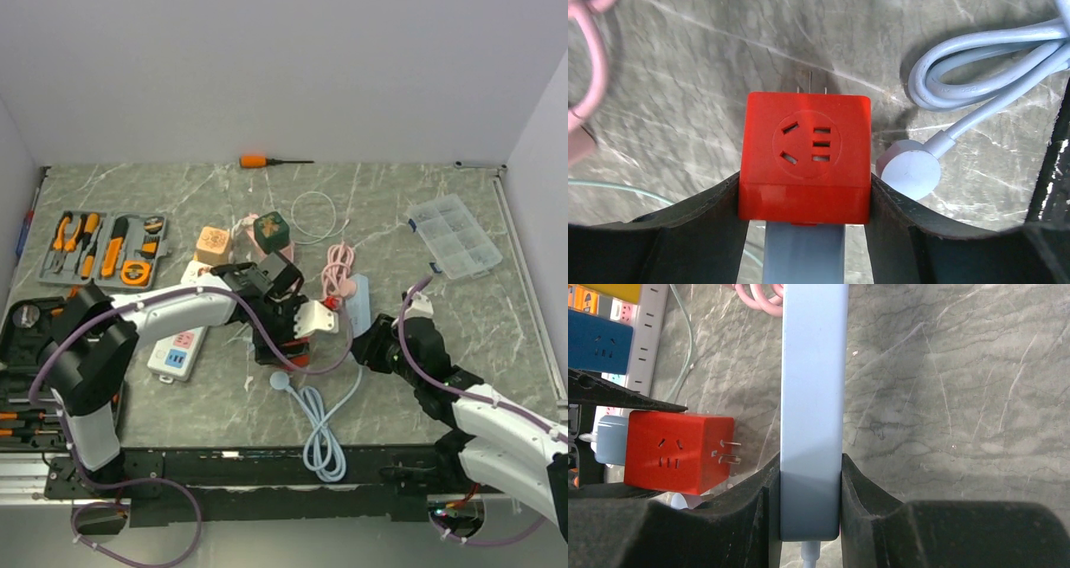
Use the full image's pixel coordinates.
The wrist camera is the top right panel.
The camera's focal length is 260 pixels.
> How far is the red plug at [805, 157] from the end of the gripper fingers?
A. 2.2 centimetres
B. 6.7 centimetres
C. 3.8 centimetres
C. 3.8 centimetres
